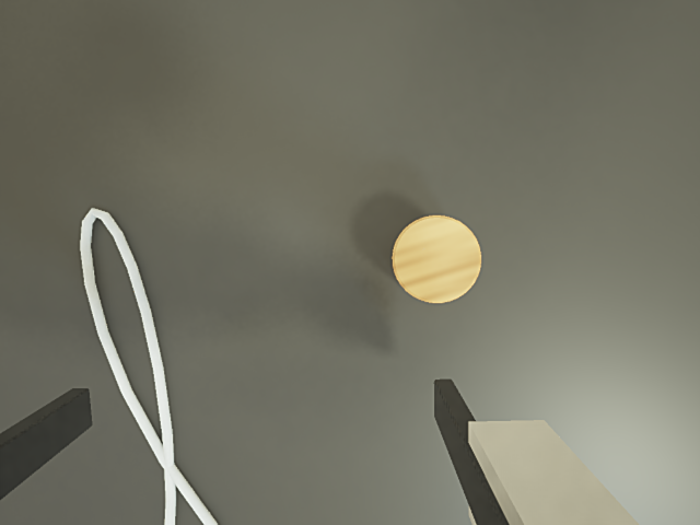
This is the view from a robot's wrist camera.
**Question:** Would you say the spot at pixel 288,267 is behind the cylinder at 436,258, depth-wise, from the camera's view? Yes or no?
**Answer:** yes

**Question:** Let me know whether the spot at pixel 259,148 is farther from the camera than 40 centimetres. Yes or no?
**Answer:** no

